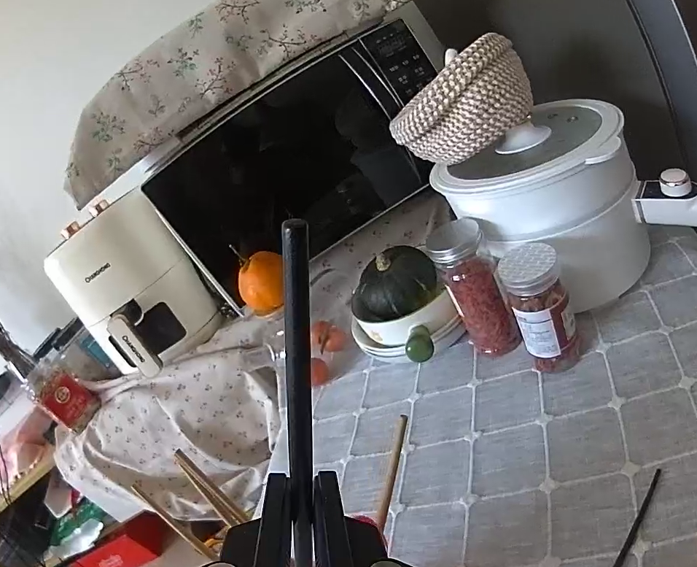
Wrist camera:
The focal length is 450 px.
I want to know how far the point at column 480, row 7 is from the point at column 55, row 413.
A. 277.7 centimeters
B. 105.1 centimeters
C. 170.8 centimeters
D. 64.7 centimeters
B
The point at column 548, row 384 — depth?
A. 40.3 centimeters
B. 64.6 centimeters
A
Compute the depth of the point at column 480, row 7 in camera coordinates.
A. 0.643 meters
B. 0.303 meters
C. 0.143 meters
A
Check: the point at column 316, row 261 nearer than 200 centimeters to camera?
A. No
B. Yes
B
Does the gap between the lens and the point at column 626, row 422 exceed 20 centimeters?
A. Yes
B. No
A
